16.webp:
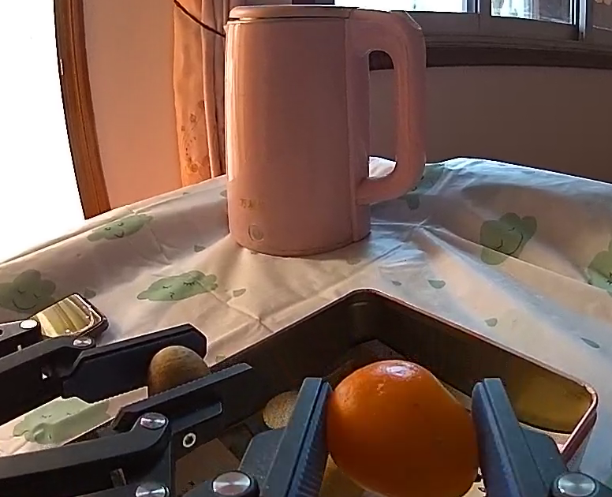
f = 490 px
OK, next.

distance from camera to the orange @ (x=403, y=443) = 3.9 inches
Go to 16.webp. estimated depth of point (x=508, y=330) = 11.4 inches
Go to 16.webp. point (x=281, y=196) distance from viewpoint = 16.2 inches
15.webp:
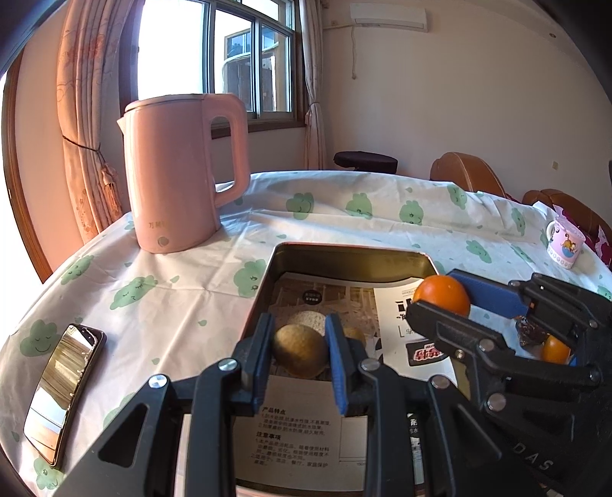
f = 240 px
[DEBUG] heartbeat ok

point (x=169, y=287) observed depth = 9.1 inches
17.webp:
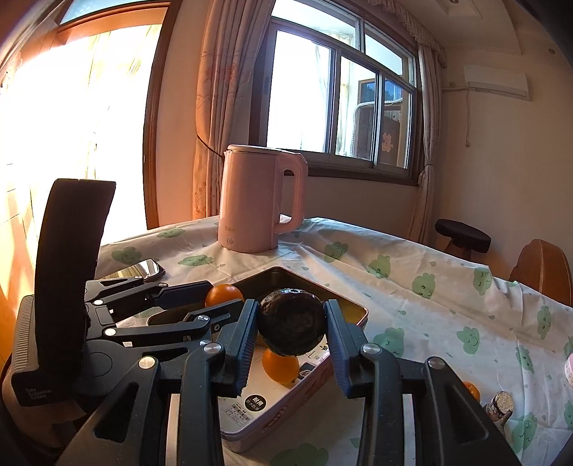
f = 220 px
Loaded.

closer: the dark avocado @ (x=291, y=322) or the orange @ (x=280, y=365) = the dark avocado
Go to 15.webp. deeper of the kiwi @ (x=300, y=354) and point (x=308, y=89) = point (x=308, y=89)
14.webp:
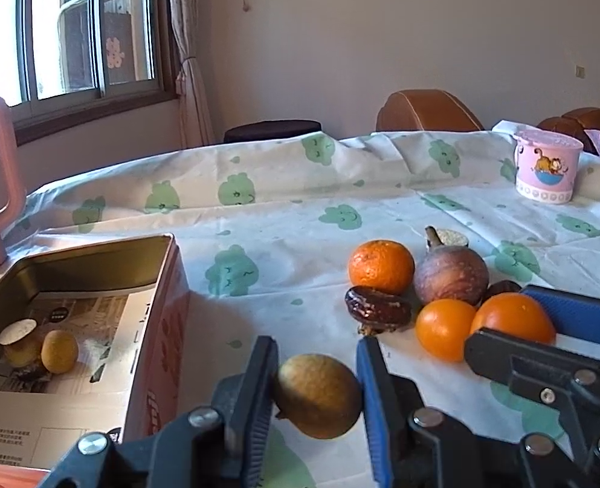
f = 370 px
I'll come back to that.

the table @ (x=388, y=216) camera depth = 15.1 inches
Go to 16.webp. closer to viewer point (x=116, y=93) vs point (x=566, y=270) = point (x=566, y=270)
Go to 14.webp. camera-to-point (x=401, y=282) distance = 9.3 inches
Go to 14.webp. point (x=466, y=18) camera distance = 79.1 inches
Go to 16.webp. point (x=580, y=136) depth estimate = 59.9 inches
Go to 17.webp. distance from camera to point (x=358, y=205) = 65.5 inches
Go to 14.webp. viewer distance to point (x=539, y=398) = 3.5 inches
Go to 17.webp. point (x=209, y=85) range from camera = 32.3 inches
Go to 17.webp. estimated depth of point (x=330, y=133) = 55.8 inches
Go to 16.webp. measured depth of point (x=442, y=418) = 3.9 inches
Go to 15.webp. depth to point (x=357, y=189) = 14.6 inches
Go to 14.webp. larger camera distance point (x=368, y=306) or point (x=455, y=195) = point (x=455, y=195)
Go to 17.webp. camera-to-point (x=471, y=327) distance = 9.4 inches
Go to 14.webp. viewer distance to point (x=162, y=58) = 80.1 inches
